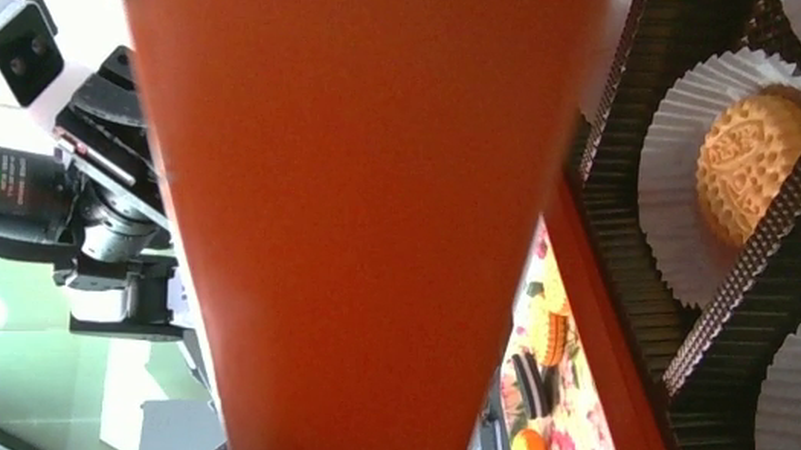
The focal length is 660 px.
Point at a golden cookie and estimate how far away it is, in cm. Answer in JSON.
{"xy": [760, 135], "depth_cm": 19.9}
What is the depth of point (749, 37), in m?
0.21
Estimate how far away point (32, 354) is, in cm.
221.6
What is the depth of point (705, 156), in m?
0.23
